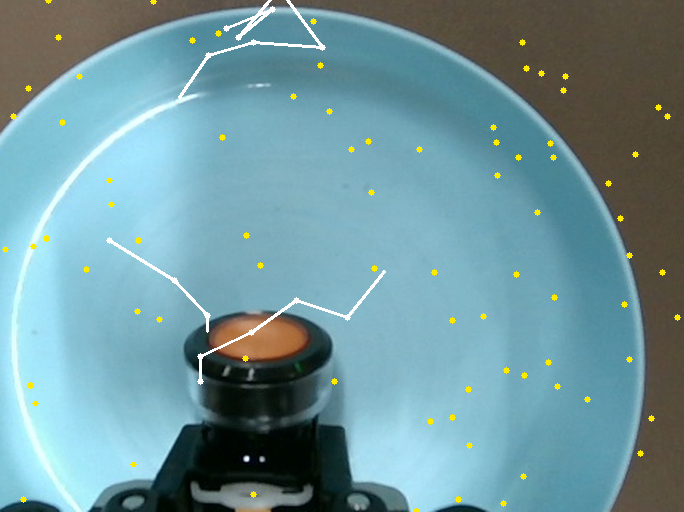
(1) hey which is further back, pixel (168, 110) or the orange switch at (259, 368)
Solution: Pixel (168, 110).
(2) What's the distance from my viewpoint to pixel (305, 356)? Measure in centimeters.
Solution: Approximately 12.9 centimetres.
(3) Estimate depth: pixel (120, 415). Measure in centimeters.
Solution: Approximately 16.0 centimetres.
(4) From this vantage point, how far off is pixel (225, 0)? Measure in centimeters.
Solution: Approximately 15.4 centimetres.
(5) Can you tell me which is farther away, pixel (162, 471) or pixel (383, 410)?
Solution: Pixel (383, 410).
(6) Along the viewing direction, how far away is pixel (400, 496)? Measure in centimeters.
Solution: Approximately 13.5 centimetres.
